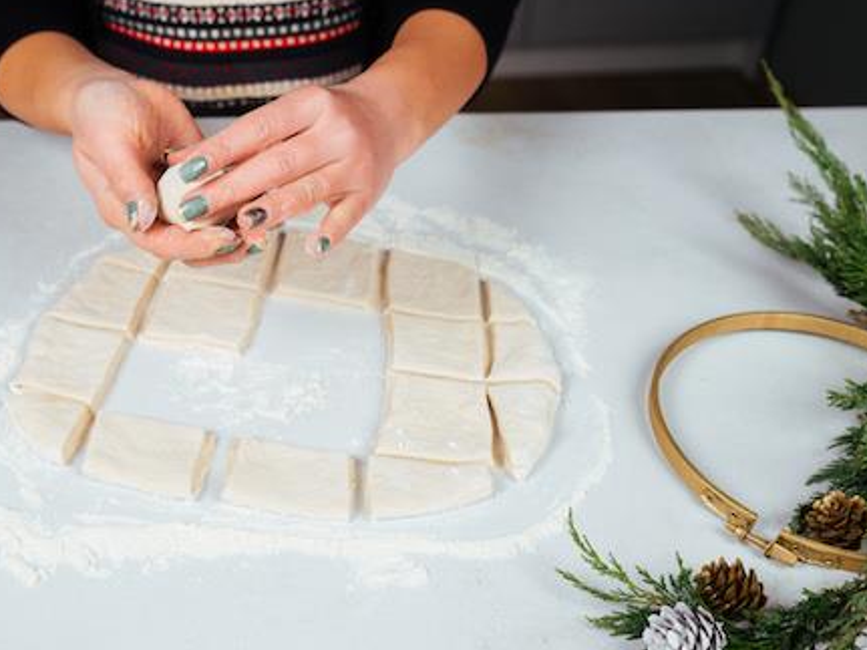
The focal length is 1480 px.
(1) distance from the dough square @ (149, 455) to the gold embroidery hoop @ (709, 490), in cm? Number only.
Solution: 28.0
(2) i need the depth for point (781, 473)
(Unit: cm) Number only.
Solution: 76.0
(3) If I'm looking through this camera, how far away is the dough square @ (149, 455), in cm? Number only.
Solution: 77.2
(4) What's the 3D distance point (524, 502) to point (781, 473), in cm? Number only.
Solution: 13.4
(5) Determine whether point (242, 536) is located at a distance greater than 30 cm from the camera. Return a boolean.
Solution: true
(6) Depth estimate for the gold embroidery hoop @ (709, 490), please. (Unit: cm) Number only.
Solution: 72.6
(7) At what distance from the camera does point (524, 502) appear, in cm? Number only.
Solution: 75.2
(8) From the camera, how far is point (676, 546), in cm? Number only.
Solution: 72.1
